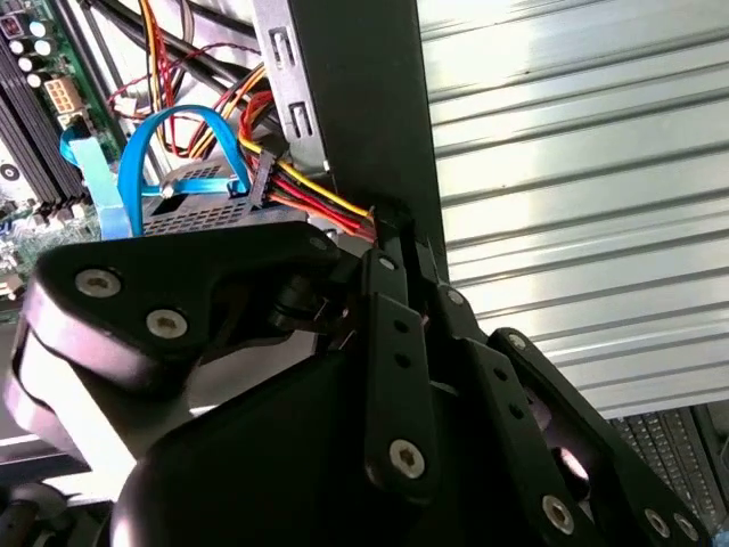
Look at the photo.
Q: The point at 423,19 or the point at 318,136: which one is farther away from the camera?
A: The point at 423,19
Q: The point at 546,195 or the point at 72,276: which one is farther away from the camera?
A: The point at 546,195
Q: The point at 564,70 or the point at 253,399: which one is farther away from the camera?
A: The point at 564,70
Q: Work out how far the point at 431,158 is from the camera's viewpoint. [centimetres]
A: 15.3 cm
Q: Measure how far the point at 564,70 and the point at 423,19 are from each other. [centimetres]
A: 10.3 cm
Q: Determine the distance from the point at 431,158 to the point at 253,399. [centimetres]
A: 10.8 cm
